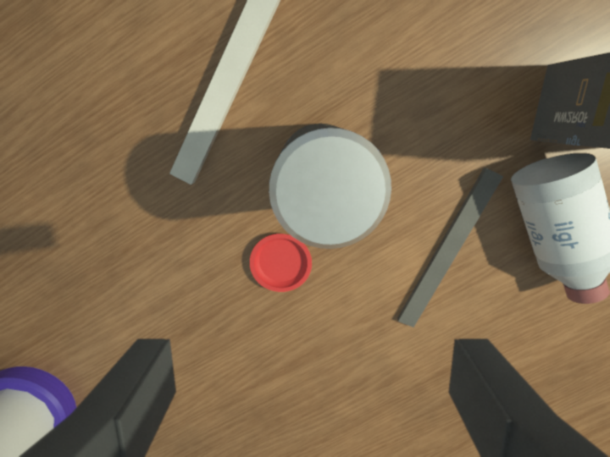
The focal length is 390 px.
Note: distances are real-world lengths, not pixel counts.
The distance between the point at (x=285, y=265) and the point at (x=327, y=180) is 6.1 inches.
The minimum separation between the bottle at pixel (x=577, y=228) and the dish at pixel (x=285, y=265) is 6.8 inches.
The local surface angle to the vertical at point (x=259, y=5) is 90 degrees.
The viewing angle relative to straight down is 16 degrees.
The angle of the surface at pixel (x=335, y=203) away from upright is 90 degrees.
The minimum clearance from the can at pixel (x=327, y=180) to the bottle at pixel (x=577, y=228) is 4.6 inches.
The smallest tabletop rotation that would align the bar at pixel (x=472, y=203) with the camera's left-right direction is 66 degrees.
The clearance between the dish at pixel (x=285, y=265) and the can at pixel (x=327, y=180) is 1.2 inches.
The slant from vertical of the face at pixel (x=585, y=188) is 83 degrees.
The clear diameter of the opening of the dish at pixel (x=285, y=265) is 1.8 inches.
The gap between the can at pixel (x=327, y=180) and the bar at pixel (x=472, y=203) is 3.7 inches.
